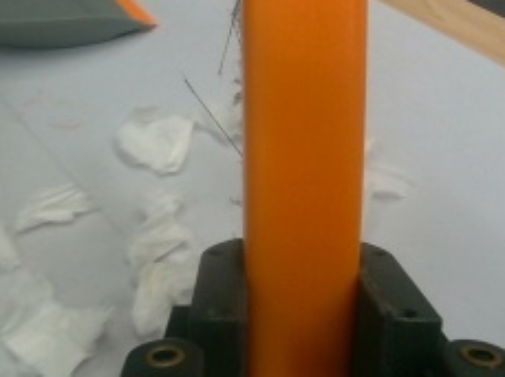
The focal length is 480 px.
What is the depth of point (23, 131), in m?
0.308
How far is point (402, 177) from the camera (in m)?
0.285
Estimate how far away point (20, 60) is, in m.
0.350
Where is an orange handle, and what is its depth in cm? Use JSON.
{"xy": [305, 23], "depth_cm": 8.0}
